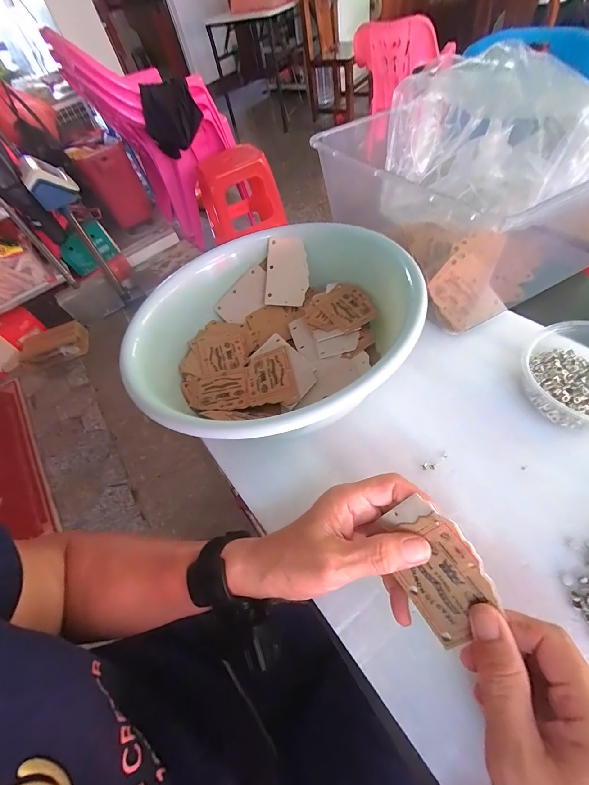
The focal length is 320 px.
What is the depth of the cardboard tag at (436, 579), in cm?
20.7
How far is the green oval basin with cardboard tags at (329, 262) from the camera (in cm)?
35.3
